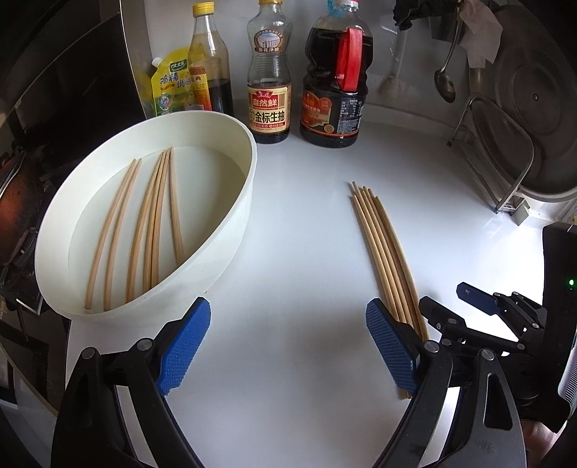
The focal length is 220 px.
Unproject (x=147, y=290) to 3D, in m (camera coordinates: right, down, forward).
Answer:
(-0.126, 0.044, 0.164)

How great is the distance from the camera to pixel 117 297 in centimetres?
15.9

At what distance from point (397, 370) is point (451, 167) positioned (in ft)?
1.440

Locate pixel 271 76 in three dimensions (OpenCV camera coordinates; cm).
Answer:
(-2.4, -22.4, 23.9)

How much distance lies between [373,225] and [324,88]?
201 mm

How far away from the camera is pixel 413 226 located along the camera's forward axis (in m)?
0.249

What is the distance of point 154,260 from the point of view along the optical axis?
18.0cm

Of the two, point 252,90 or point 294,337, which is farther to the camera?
point 252,90

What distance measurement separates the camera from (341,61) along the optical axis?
0.716 ft

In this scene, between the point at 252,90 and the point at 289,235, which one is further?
the point at 252,90

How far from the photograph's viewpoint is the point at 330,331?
18.1cm

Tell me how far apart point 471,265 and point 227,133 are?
360 millimetres

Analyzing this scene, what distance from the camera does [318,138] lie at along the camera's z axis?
12.60 inches

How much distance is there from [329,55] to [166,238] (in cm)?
30.7

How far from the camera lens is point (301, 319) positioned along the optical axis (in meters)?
0.187

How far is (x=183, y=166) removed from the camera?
26.1 cm

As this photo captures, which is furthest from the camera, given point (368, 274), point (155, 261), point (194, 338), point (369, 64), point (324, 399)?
point (369, 64)
